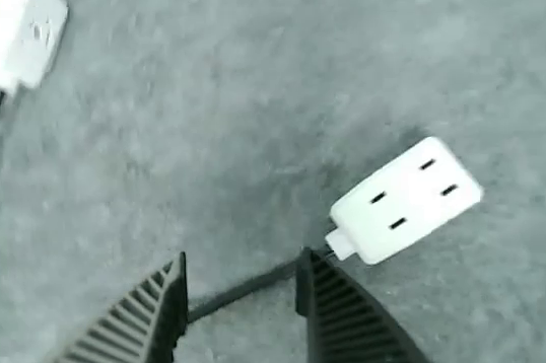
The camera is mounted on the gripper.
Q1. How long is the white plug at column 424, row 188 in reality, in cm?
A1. Around 5.9 cm, longest side.

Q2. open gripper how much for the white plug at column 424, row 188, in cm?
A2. Looks like 3.0 cm.

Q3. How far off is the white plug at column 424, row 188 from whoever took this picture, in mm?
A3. I'd say 176 mm.

